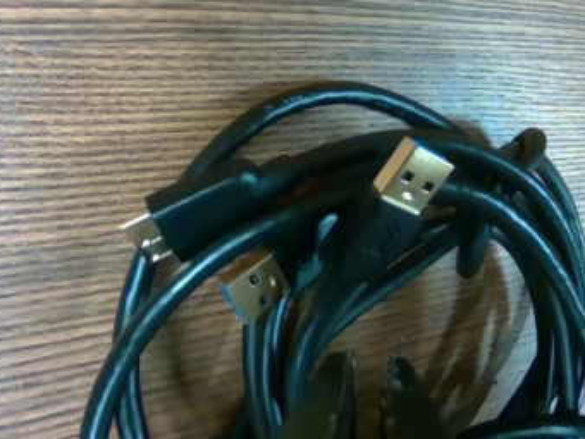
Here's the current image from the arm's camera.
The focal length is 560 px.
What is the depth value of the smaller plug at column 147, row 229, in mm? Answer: It's roughly 121 millimeters from the lens.
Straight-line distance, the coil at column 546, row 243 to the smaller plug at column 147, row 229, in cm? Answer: Roughly 9.7 centimeters in a straight line.
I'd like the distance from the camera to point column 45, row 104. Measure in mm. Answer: Close to 121 millimeters.
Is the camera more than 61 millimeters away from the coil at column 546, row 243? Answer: Yes
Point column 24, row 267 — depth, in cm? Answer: It's 12.6 centimeters away.
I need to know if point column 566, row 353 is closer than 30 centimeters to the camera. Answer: Yes
